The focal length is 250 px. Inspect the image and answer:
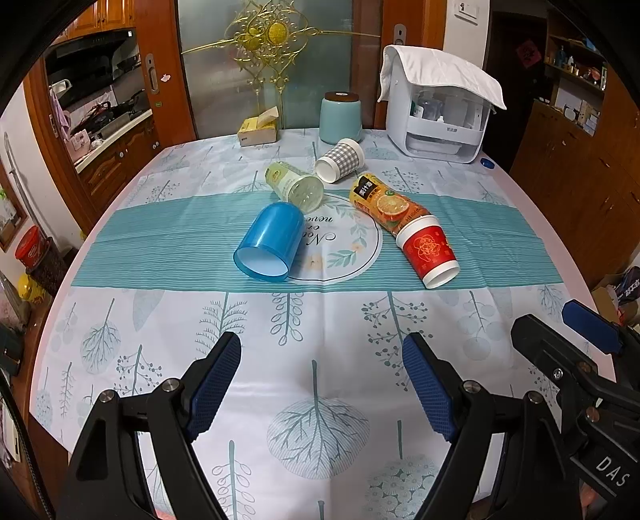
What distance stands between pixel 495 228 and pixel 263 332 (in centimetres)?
45.8

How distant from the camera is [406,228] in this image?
30.3cm

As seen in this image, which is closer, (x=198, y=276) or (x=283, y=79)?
(x=198, y=276)

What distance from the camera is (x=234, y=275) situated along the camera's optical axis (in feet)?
1.05

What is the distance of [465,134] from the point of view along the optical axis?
47.1 centimetres

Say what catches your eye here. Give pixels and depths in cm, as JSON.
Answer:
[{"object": "table", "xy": [520, 208], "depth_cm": 44.7}, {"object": "pale green cup", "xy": [294, 186], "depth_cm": 35.5}, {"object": "blue cup", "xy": [270, 240], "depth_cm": 28.0}, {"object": "orange juice cup", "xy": [386, 204], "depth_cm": 33.6}, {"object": "red cup", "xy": [430, 250], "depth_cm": 28.0}, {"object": "grey checked cup", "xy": [340, 160], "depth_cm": 42.5}]

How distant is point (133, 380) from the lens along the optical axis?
0.712 ft

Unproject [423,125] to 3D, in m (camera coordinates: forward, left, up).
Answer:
(0.466, -0.246, 0.343)

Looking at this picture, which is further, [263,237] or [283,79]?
[283,79]

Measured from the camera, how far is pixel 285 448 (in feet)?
0.63

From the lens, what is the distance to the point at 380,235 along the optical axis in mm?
369

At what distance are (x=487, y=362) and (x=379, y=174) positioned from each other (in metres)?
0.41

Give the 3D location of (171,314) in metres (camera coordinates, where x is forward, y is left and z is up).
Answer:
(0.279, 0.194, -0.056)

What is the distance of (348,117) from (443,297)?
477 mm

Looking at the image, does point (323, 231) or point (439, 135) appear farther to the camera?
point (439, 135)

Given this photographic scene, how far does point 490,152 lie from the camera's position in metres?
1.80

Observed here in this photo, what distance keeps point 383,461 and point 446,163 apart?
0.67 m

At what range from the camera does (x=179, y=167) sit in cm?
53.7
